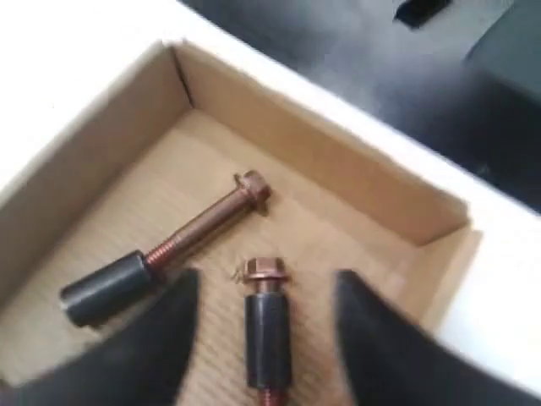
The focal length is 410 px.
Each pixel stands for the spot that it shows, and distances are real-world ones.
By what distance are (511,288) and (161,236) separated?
0.162m

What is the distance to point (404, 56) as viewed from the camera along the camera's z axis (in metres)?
0.243

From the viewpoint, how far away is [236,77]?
0.612ft

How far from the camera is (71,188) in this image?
184 millimetres

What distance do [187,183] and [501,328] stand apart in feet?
0.518

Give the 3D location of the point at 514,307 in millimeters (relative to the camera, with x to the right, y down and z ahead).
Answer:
(107, 54, 185)

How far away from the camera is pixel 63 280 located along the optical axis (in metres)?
0.189

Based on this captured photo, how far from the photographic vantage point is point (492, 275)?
19.0 centimetres

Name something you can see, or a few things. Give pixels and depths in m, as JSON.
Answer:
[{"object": "brown cardboard box", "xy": [338, 161], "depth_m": 0.182}]

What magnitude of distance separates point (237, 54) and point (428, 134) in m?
0.117

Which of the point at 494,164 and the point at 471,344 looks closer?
the point at 471,344

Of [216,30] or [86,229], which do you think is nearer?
[86,229]

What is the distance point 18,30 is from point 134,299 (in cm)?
18.4

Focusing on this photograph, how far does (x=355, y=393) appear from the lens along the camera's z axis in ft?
0.316

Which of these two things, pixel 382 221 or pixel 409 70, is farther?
pixel 409 70

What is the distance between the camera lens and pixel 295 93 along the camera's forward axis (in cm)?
23.3

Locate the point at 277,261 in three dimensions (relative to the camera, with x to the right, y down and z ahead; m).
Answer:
(0.003, 0.034, 0.185)

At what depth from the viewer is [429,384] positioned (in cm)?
6.6
